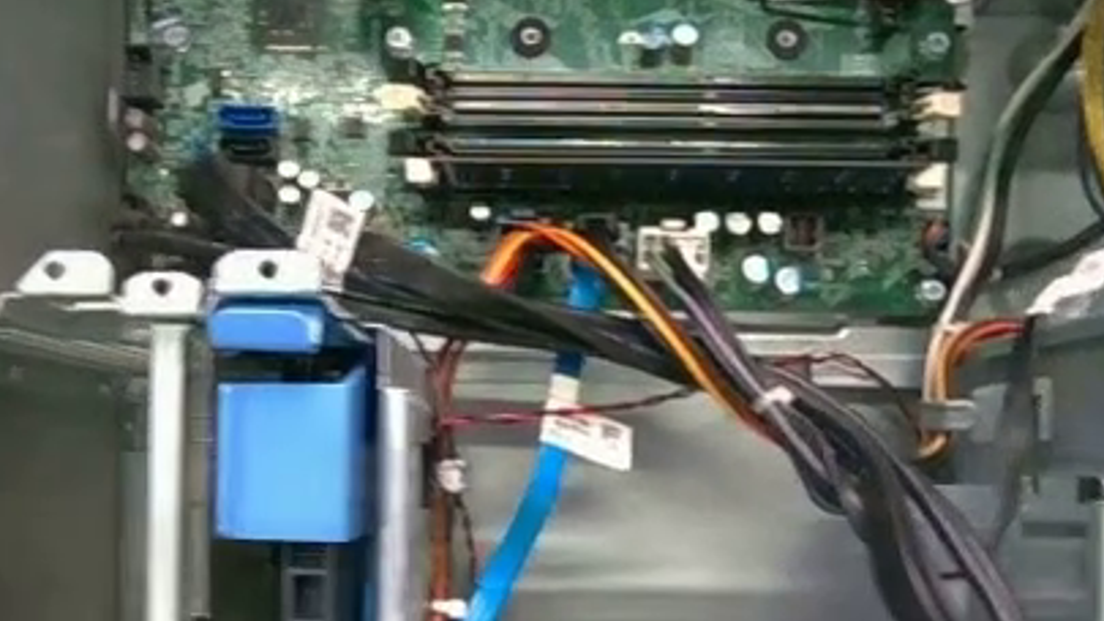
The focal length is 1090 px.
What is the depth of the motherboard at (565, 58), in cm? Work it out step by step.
True size ≈ 24.2 cm
Endpoints: (129, 58), (960, 58)
Size in the image = 960 − 129 = 831 px
Depth = focal length × true size ÷ size in the image = 1090 × 24.2 ÷ 831 = 31.7 cm
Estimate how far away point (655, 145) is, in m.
0.305
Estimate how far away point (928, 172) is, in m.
0.294
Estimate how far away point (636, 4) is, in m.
0.316
